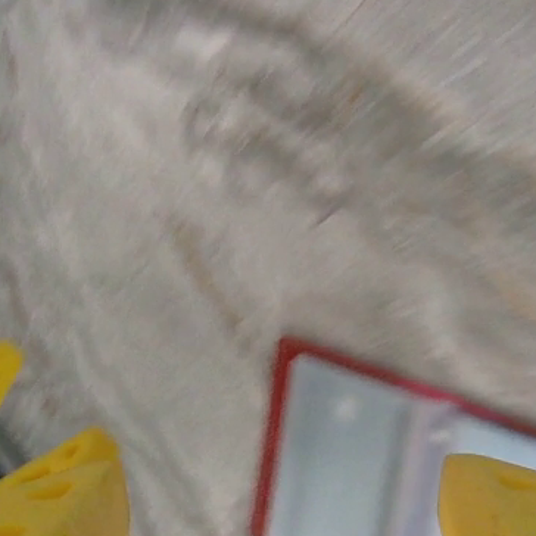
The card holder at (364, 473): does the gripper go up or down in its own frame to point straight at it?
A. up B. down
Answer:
B
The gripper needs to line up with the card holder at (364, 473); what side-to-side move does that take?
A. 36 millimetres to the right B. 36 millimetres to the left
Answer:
A
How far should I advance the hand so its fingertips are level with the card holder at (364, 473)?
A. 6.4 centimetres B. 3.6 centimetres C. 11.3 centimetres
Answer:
C
